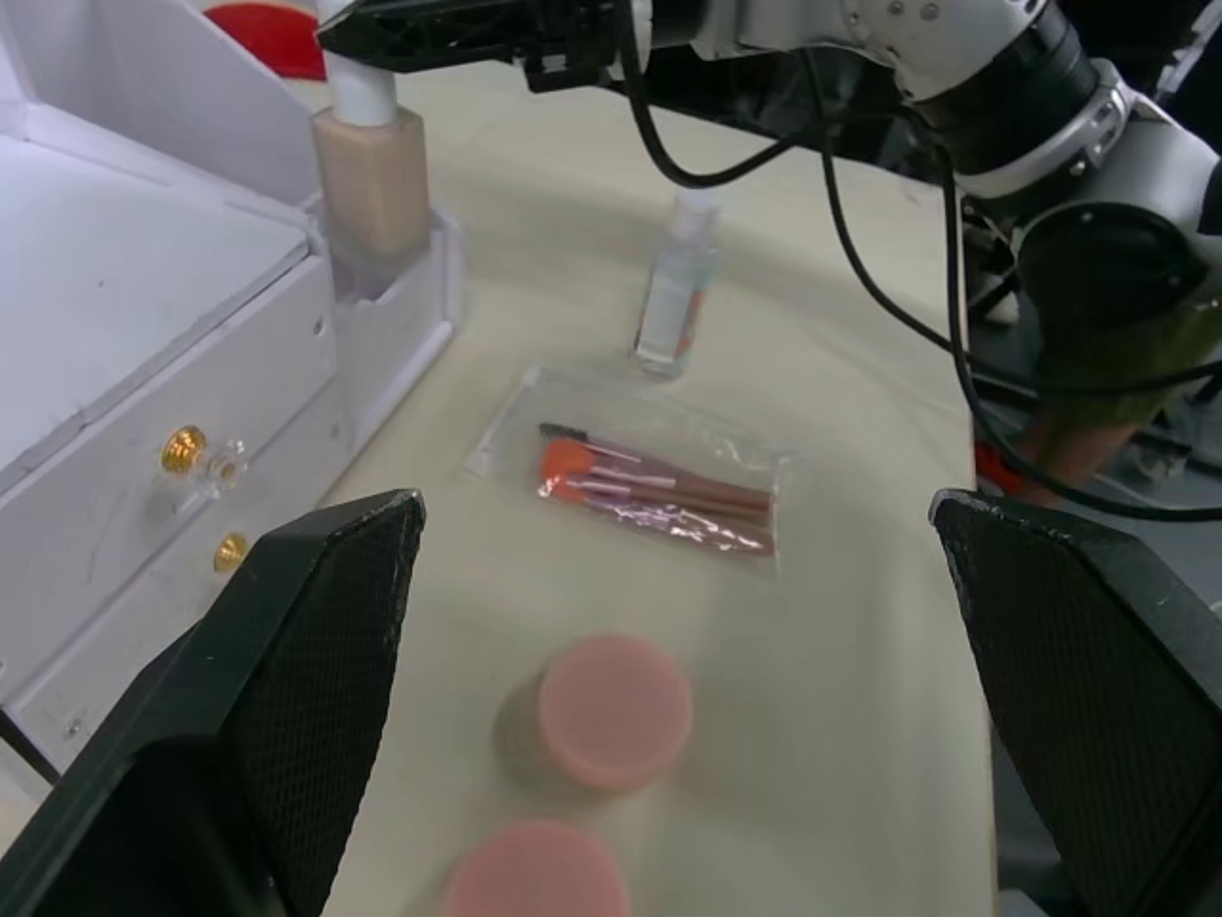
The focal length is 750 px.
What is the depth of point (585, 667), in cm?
28.5
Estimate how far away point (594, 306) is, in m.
0.472
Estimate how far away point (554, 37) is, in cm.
25.6
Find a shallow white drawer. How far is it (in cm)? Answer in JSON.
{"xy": [100, 507], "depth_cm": 18.6}
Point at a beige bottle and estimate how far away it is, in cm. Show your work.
Position in the image: (367, 138)
Endpoints: (362, 66), (382, 285)
Apparent size = √((382 − 362)² + (285 − 66)²) = 220 px
True size ≈ 9.0 cm
Depth = focal length × true size ÷ apparent size = 750 × 9.0 ÷ 220 = 30.7 cm
